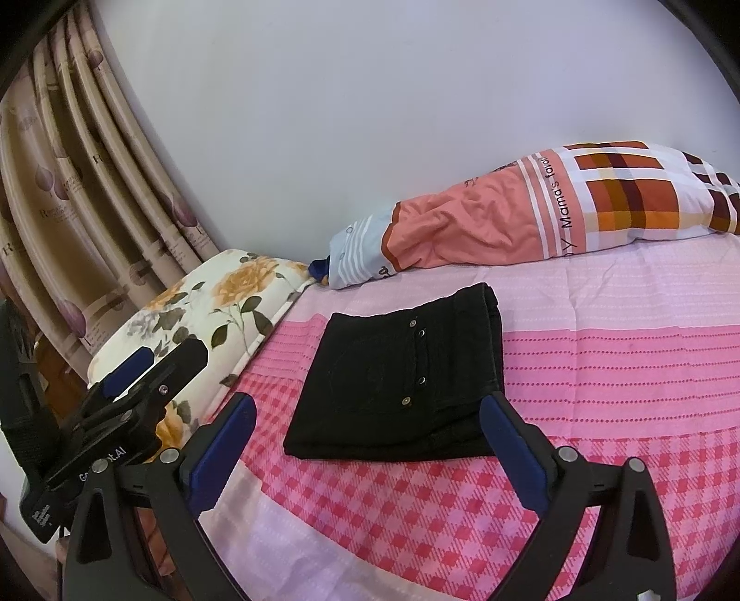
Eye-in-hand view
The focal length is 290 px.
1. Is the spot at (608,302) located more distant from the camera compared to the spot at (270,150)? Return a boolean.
False
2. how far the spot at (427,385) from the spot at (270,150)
~677 mm
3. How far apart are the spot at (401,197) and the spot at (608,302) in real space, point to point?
approx 473 mm
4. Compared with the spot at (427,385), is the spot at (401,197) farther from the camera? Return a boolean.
True
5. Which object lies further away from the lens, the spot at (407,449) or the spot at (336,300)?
The spot at (336,300) sits farther back.
